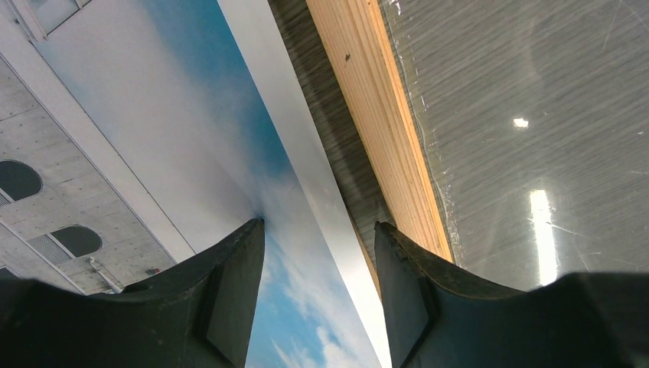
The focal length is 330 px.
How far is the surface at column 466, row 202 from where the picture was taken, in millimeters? ~155 millimeters
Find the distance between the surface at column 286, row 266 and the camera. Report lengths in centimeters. ~16.8 centimeters
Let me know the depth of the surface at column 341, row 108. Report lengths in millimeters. ~125 millimeters
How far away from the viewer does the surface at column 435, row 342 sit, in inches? ~2.7 inches
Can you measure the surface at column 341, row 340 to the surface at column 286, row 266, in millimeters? ~74 millimeters
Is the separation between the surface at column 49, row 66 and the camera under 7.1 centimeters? No
